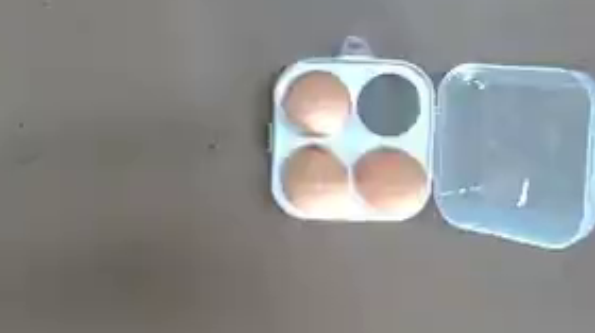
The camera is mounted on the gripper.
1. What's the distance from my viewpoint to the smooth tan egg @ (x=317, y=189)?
Its depth is about 0.517 m.
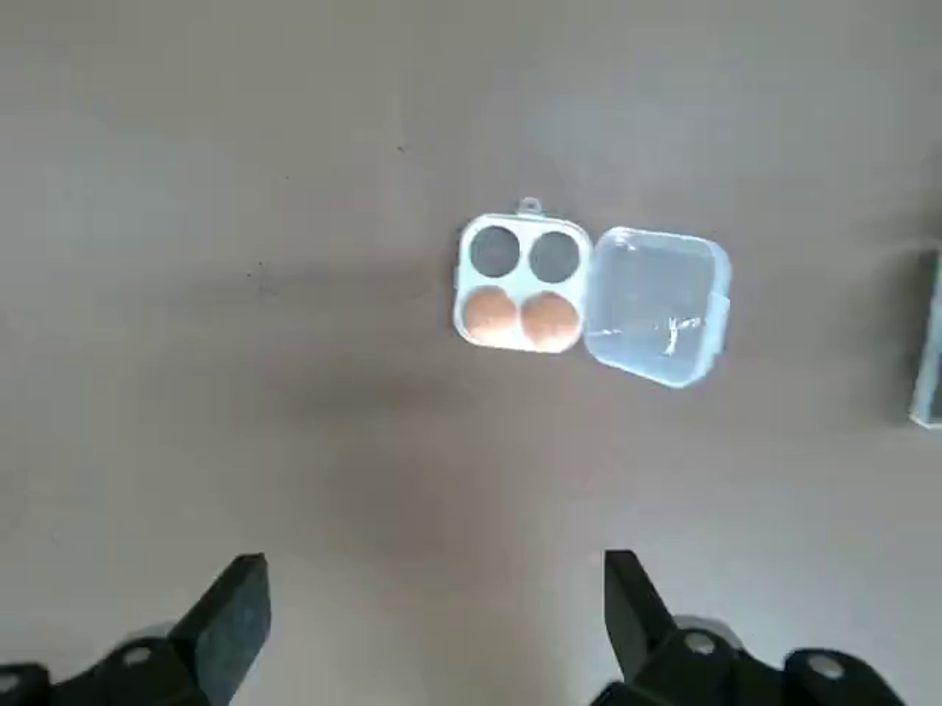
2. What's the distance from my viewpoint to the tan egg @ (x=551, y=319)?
Its depth is about 0.441 m.
